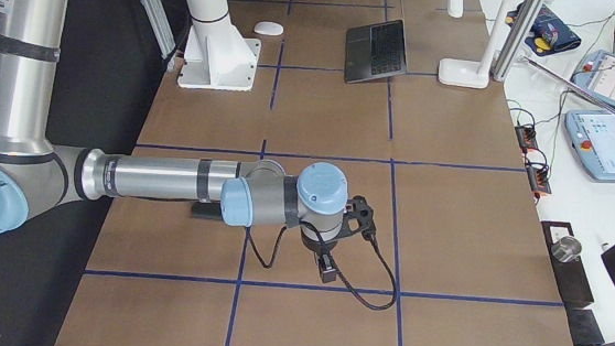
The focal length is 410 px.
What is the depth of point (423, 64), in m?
1.502
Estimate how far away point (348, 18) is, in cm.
165.9
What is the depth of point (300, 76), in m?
1.457
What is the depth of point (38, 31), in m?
0.556
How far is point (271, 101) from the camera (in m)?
1.382
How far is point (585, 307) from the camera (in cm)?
106.4
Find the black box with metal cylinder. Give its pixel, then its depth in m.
(564, 248), 1.085 m
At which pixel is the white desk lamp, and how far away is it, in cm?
(455, 73), 143.8 cm
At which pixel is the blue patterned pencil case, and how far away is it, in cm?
(550, 34), 171.4 cm
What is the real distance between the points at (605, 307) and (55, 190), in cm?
131.4
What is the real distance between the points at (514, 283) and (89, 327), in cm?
104.0
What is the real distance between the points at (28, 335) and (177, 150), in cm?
60.4
